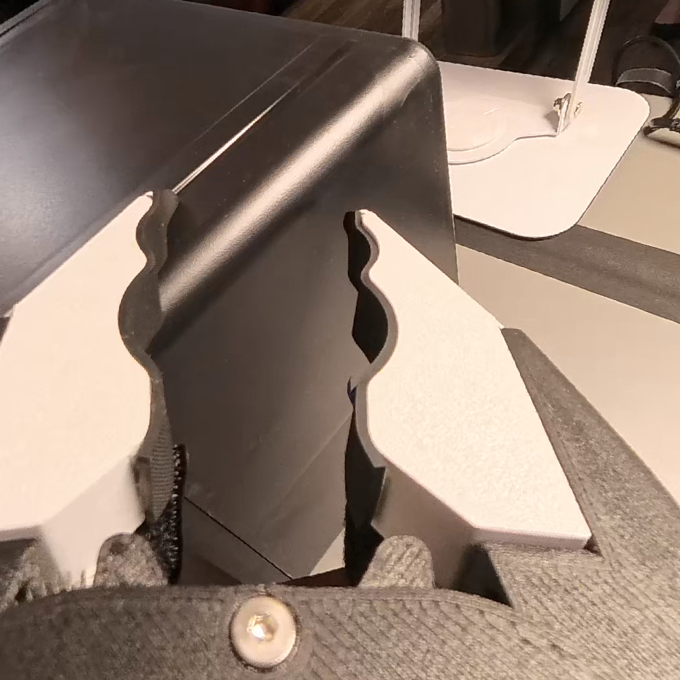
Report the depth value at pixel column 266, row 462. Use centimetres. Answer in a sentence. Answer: Looking through the camera, pixel column 266, row 462 is about 19.7 centimeters away.
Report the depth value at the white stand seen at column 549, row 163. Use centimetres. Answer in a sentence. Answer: Looking through the camera, the white stand seen at column 549, row 163 is about 40.7 centimeters away.
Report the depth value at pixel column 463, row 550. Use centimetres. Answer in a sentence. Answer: Looking through the camera, pixel column 463, row 550 is about 7.2 centimeters away.
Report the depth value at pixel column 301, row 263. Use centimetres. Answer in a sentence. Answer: Looking through the camera, pixel column 301, row 263 is about 15.8 centimeters away.
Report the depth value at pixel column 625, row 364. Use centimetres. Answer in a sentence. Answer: Looking through the camera, pixel column 625, row 364 is about 32.6 centimeters away.
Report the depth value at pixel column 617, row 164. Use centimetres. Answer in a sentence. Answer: Looking through the camera, pixel column 617, row 164 is about 39.7 centimeters away.
